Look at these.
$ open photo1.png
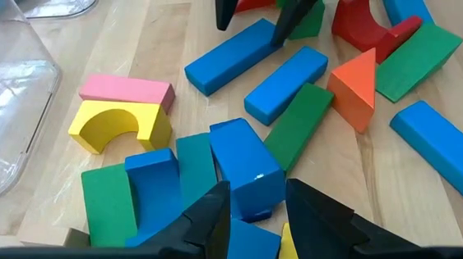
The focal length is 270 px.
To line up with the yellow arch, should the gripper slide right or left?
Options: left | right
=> left
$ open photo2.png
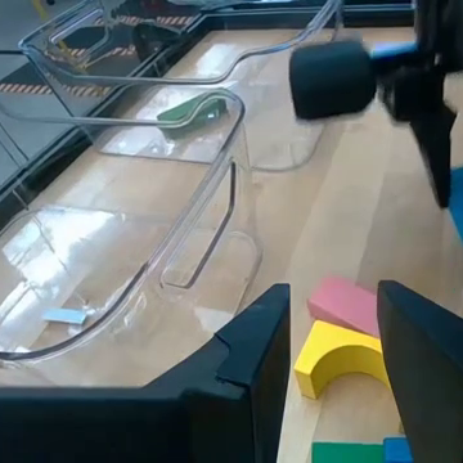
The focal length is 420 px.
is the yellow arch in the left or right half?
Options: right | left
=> right
